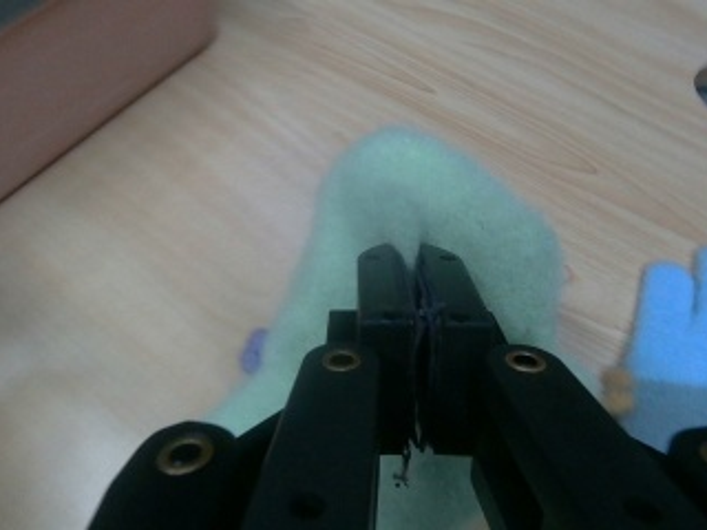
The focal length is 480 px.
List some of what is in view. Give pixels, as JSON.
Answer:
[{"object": "fuzzy pale-green sock", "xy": [418, 204]}]

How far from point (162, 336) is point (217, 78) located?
0.518 feet

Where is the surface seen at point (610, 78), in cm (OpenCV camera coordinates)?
(15.0, -10.9, 27.6)

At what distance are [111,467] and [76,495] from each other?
0.015m

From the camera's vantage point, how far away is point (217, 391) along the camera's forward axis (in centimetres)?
19.7

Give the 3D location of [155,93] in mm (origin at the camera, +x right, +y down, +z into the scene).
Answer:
(-114, -98, 276)

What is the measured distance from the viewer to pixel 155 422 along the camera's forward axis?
0.630 ft

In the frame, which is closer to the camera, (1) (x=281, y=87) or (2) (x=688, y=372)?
(2) (x=688, y=372)

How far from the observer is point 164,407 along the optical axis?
0.639ft

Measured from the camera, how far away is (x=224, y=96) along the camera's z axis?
274 mm

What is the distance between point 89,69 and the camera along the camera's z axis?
0.237 metres

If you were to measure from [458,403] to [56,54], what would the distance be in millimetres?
241

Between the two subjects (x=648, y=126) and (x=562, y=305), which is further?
(x=648, y=126)

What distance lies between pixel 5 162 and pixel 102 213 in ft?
0.161

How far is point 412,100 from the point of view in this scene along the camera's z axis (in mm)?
270

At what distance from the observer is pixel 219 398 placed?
196 mm

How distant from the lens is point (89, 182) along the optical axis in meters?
0.248

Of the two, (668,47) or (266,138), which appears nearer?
(266,138)
